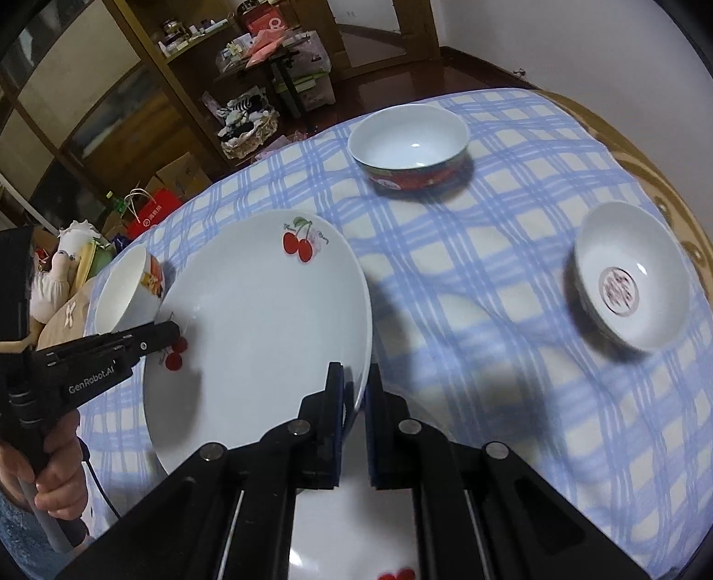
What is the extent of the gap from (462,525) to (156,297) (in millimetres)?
360

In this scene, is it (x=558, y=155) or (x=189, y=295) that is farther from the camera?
(x=558, y=155)

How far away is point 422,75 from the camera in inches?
53.95

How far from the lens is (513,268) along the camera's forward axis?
0.639ft

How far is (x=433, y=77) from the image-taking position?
4.377 feet

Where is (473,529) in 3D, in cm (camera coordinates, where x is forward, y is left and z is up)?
(3.9, -2.5, -4.9)

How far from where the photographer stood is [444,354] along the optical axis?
18.1 cm

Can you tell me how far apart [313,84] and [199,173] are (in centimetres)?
73.2

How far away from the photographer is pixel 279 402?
6.03 inches

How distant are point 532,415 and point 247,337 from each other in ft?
0.635

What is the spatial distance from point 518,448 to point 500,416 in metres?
0.026

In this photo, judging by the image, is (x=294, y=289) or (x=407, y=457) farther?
(x=294, y=289)

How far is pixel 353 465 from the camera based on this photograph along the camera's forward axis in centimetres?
16.0

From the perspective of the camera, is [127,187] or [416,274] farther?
[127,187]

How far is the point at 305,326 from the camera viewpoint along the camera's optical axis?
16.7cm

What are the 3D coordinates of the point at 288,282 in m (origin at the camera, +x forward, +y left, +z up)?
(0.181, 0.044, 0.005)

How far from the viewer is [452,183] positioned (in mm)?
251

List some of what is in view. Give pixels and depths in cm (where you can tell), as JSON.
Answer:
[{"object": "table stand shelves", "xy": [178, 76]}, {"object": "large white bowl", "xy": [128, 288], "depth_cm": 31.7}, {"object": "red bowl", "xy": [408, 150], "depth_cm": 26.3}, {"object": "small red-sided bowl", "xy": [629, 279]}]
